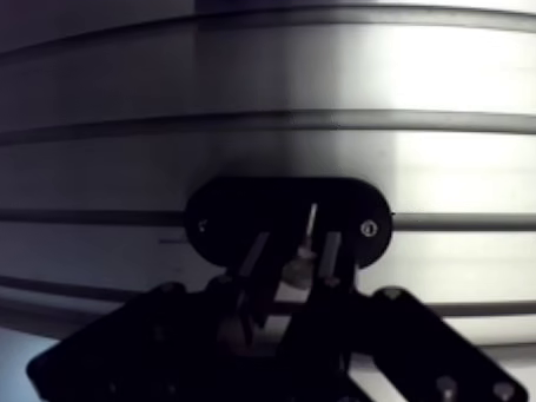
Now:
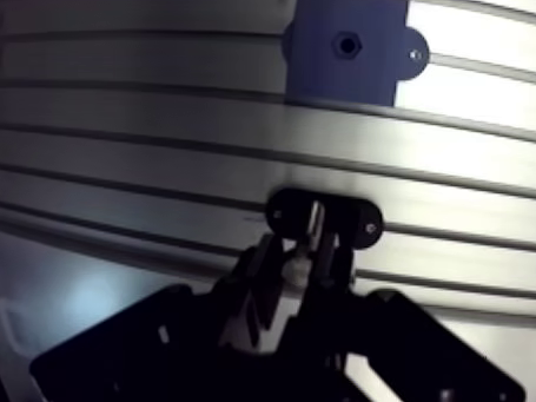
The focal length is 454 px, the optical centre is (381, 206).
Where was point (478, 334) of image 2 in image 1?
out of view
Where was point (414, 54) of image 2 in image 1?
out of view
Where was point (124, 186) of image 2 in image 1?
[0, 213]
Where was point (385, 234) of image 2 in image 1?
[398, 235]
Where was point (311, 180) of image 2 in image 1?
[257, 158]
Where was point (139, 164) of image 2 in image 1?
[11, 175]
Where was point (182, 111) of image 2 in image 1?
[53, 79]
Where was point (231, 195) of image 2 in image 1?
[135, 202]
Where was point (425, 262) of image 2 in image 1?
[473, 275]
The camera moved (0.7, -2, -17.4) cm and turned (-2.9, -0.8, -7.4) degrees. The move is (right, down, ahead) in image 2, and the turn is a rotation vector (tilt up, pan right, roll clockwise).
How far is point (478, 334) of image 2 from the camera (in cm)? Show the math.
Match in image 1: out of view, so can't triangulate
Depth ~ 41.9 cm
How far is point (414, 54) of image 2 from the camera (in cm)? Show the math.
Match in image 1: out of view, so can't triangulate
Depth ~ 34.0 cm
